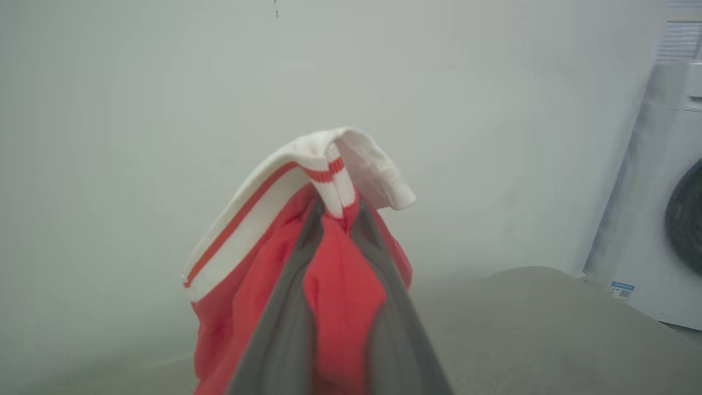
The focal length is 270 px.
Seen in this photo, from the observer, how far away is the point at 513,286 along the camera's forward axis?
0.55 meters

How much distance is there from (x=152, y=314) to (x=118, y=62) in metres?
0.45

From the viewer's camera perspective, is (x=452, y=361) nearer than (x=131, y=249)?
Yes

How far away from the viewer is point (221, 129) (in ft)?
1.49

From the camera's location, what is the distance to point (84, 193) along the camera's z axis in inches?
16.31

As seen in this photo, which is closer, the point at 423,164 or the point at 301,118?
the point at 301,118

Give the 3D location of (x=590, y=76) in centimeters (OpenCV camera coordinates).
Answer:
(66.1, -30.7, 69.7)

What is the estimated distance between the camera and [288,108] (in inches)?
18.92

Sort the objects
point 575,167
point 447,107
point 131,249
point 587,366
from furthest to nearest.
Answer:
1. point 575,167
2. point 447,107
3. point 131,249
4. point 587,366

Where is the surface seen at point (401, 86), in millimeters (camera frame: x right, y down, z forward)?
(106, -207, 538)

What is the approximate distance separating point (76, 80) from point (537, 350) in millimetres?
793

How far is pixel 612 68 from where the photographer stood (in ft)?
2.16

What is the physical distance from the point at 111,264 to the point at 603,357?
815 millimetres

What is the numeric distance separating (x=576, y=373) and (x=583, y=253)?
0.76 metres

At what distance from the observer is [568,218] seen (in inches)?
33.43

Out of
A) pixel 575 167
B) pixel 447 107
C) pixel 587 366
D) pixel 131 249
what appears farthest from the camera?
pixel 575 167

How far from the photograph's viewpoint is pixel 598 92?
69.6 centimetres

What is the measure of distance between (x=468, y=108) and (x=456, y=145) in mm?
85

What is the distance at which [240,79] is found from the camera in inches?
17.46

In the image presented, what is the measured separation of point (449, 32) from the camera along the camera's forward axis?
0.54m

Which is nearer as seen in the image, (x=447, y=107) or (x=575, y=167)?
(x=447, y=107)

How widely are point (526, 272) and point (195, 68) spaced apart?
2.536ft

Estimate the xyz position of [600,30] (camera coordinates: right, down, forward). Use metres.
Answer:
(0.659, -0.412, 0.656)
